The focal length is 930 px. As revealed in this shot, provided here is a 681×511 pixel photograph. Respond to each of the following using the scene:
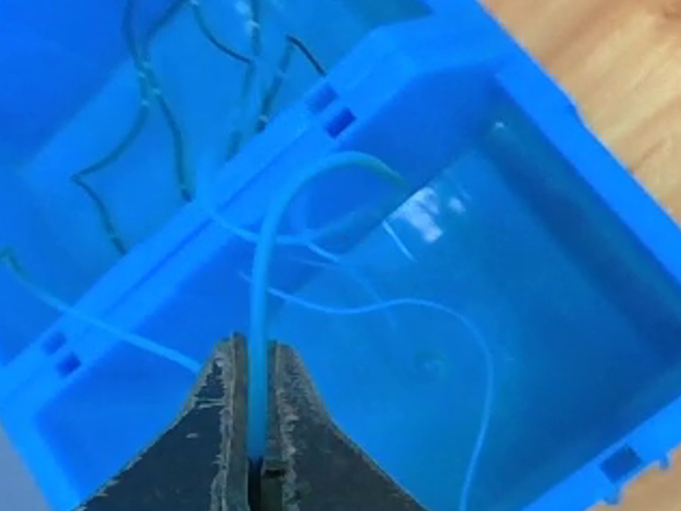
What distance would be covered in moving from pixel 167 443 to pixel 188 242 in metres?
0.236

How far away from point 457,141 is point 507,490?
0.148m

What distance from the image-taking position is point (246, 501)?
8.9 centimetres

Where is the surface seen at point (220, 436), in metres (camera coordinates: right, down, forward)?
(-0.013, 0.020, 0.101)

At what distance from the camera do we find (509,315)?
405mm

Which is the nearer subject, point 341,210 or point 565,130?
point 565,130

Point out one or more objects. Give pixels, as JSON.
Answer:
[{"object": "thin blue cable", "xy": [259, 268]}, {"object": "dark cable", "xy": [145, 70]}]

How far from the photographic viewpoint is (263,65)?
0.449m

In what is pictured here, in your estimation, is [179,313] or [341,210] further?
[341,210]

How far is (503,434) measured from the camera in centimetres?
40.1

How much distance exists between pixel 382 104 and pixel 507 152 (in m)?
0.110

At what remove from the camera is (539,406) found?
0.397 m

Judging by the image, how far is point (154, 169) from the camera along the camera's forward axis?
1.515ft

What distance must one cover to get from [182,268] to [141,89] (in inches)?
5.48

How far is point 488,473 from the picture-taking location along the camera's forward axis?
401mm

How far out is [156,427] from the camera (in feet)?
1.370

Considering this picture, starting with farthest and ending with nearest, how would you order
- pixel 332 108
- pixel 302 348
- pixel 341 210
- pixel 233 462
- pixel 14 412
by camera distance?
1. pixel 302 348
2. pixel 341 210
3. pixel 14 412
4. pixel 332 108
5. pixel 233 462

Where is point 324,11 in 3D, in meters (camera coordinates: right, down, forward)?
(-0.009, -0.115, 0.443)
